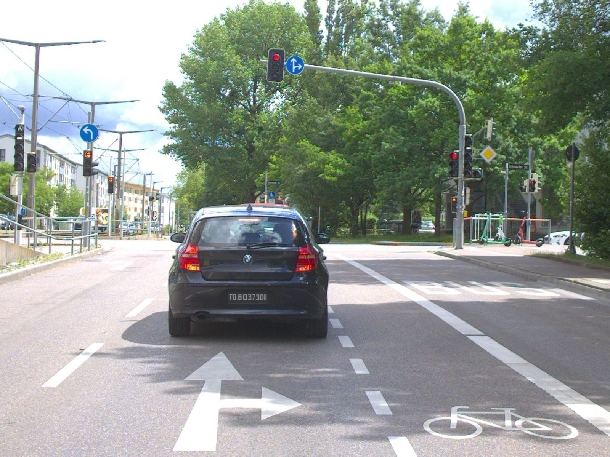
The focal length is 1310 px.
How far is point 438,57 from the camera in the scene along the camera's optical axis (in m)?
72.7

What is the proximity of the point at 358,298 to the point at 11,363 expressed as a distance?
9.02m

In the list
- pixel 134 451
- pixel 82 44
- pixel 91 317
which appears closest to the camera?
pixel 134 451

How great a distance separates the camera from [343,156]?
7584cm

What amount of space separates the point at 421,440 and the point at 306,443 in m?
0.74

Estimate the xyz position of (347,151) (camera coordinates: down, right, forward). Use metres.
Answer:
(-4.58, 2.55, 77.86)

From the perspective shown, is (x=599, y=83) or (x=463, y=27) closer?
(x=599, y=83)

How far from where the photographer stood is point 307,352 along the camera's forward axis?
13.3 metres

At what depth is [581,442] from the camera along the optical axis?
27.7 feet

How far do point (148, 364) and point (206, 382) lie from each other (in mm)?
1256

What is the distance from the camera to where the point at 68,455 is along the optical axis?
776 cm

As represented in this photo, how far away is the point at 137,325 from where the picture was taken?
15299mm

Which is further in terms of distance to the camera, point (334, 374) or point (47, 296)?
point (47, 296)

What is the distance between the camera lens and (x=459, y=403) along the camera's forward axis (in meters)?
9.88

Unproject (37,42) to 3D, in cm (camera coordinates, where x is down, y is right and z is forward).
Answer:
(-920, -1325, 6466)

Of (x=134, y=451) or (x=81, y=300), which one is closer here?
(x=134, y=451)

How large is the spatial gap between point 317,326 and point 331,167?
209 ft

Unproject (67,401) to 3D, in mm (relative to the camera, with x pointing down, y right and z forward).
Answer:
(1283, -1765, 9704)

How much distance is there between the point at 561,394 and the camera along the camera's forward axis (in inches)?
412

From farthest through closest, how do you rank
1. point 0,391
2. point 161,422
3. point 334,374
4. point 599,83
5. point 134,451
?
point 599,83 → point 334,374 → point 0,391 → point 161,422 → point 134,451

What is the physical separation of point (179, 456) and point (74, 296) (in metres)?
12.4

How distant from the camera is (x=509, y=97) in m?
67.5

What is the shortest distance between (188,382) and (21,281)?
12.7 m
